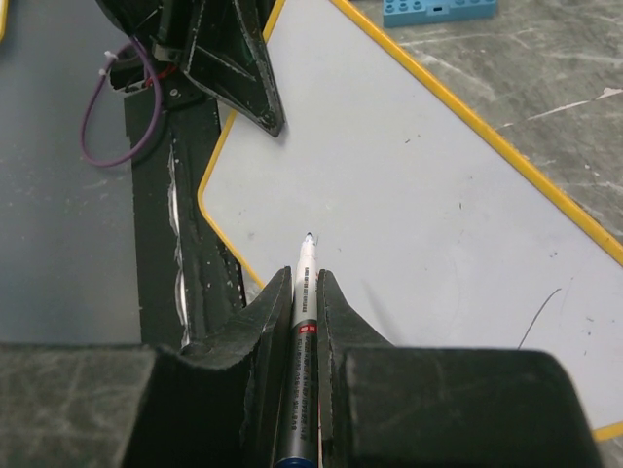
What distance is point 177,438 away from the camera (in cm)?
4.2

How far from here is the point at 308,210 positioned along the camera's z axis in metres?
0.265

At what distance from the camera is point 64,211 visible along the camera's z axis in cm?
47.7

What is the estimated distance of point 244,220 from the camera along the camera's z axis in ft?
1.006

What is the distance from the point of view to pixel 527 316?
0.646 ft

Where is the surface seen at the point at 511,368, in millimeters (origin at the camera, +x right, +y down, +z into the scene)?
(17, 12, 33)

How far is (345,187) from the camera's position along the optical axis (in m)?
0.242

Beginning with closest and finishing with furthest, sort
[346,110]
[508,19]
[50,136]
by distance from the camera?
1. [346,110]
2. [508,19]
3. [50,136]

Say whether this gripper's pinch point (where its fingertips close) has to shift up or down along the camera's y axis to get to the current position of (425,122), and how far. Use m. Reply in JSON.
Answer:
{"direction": "up", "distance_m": 0.076}

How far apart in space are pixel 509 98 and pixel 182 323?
1.381 ft

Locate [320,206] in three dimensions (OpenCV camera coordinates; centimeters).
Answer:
(0.1, -1.7, 25.7)

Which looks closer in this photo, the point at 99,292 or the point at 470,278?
the point at 470,278

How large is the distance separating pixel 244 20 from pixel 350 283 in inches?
7.10

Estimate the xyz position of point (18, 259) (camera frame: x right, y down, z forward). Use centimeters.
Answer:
(-37.2, 3.4, 46.7)

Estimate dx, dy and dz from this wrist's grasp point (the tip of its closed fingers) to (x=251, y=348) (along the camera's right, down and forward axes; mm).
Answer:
(-8, 5, -73)

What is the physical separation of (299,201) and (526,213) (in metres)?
0.142

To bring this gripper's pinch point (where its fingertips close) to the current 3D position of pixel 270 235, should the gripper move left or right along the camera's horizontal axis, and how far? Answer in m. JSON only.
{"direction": "left", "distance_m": 0.032}

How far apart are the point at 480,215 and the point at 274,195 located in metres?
0.143

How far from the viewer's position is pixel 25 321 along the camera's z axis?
43.6 cm

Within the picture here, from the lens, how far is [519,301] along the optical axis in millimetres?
197

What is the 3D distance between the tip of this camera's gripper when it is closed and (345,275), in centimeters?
11.5

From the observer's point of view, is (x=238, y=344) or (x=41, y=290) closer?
(x=238, y=344)

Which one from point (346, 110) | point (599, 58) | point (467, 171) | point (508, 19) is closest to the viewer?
point (467, 171)

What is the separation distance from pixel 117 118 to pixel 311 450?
1.778ft

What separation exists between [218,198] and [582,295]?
258mm

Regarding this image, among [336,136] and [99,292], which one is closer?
[336,136]

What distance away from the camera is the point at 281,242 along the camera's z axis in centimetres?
28.8
